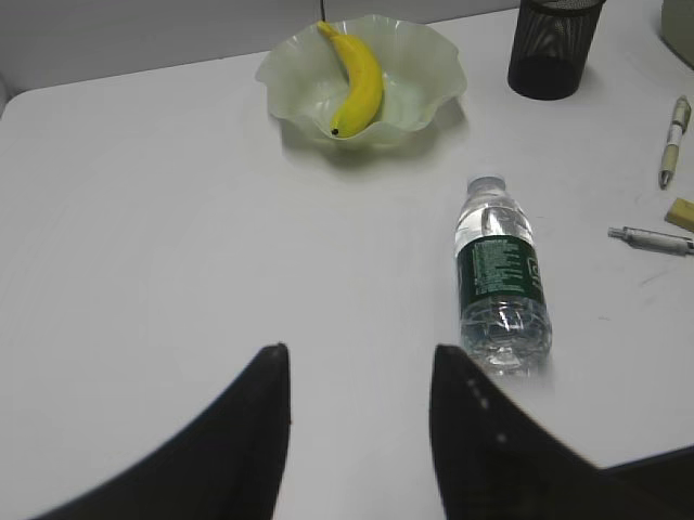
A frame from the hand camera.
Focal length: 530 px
1. A pointer held at the bottle at (504, 319) should indicate the yellow eraser. Which way in the image does it aim horizontally, right or left?
right
2. For a vector drawn from the yellow eraser to the bottle at (504, 319) in image coordinates, does its horizontal component point right or left?
left
3. If a printer prints this photo starting from its top edge, which of the bottle at (504, 319) or the yellow eraser gets printed first?
the yellow eraser
4. If you scatter-plot the objects' pixel coordinates on matplotlib's default y-up axes without inverting them, which of the yellow eraser or the bottle at (504, 319) is plotted lower?
the yellow eraser
